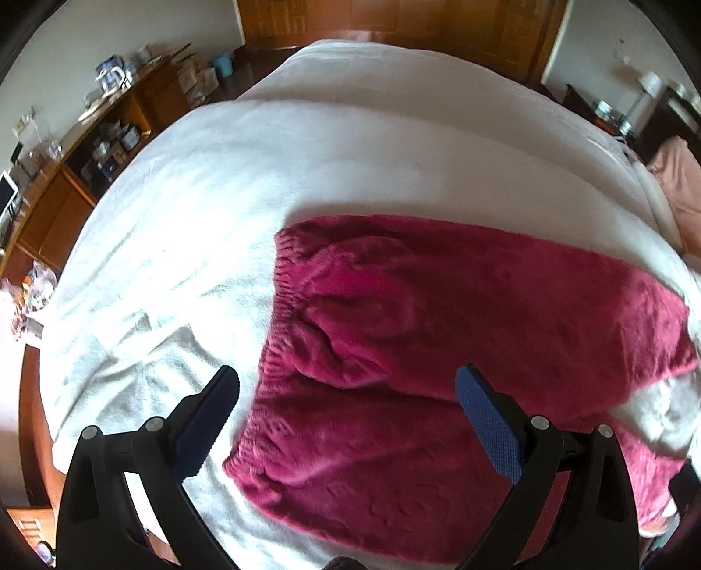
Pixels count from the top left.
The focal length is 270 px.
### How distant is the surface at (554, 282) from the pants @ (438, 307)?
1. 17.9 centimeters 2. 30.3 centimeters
1. 17.9 centimeters

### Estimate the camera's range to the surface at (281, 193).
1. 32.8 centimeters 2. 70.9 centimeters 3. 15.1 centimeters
1. 32.8 centimeters

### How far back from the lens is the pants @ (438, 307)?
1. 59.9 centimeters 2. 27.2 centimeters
2. 27.2 centimeters

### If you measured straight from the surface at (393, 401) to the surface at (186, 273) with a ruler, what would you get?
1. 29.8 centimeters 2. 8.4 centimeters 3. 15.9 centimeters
1. 29.8 centimeters

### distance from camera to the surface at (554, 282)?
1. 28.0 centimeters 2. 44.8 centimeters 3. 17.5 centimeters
1. 28.0 centimeters

